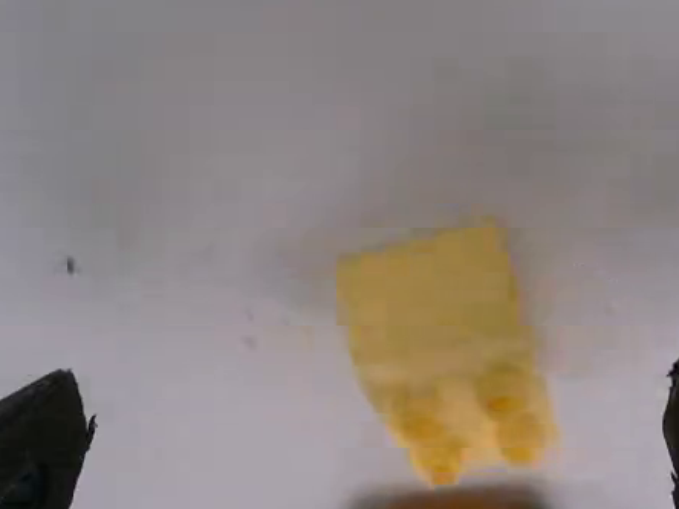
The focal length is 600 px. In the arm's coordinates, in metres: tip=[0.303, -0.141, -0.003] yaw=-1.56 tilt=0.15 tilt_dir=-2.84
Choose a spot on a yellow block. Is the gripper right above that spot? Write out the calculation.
Yellow block: at (445, 341)
Spot straight below the gripper: (372, 317)
Error right in the picture ≈ 0.013 m
Error up in the picture ≈ -0.002 m
Picture right, in the arm's axes = (cos(yaw), sin(yaw)) = (cos(-1.56), sin(-1.56)) = (0.011, -1.000)
Picture up, in the arm's axes = (-sin(yaw), cos(yaw)) = (1.000, 0.011)
Move = error right · picture right + error up · picture up = 0.013 · (0.011, -1.000) + (-0.002) · (1.000, 0.011) = (-0.002, -0.013) m
Goal = tip + move = (0.303, -0.141) + (-0.002, -0.013) = (0.301, -0.154) m
Distance to move = √((-0.002)² + (-0.013)²) = 0.013 m
Lined up (within 0.02 m)? 0.013 < 0.02, so yes
